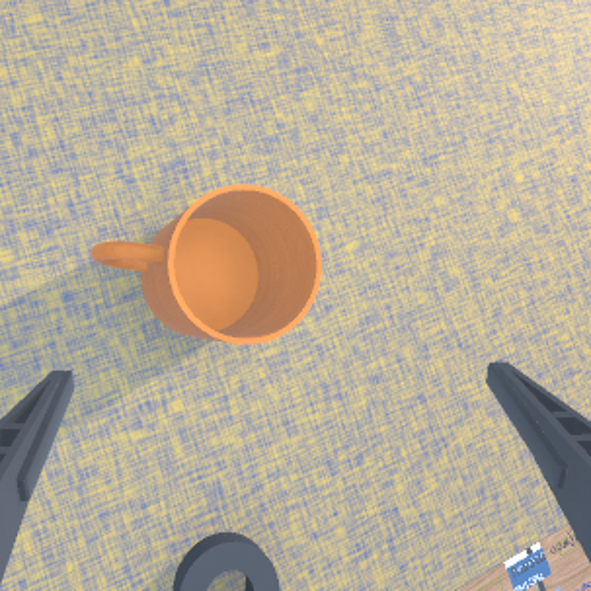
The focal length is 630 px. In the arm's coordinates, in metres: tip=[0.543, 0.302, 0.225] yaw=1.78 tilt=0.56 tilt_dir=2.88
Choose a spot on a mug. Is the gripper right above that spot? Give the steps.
Mug: at (227, 266)
Going straight down, the gripper lands at: (138, 337)
Error right in the picture ≈ 0.061 m
Error up in the picture ≈ 0.047 m
Picture right, in the arm's axes = (cos(yaw), sin(yaw)) = (cos(1.78), sin(1.78)) = (-0.208, 0.978)
Picture up, in the arm's axes = (-sin(yaw), cos(yaw)) = (-0.978, -0.208)
Move = error right * picture right + error up * picture up = 0.061 * (-0.208, 0.978) + 0.047 * (-0.978, -0.208) = (-0.059, 0.050) m
Goal = tip + move = (0.543, 0.302) + (-0.059, 0.050) = (0.484, 0.352) m
Distance to move = sqrt((-0.059)^2 + 0.050^2) = 0.077 m
Lined up (within 0.02 m)? 0.077 >= 0.02, so no
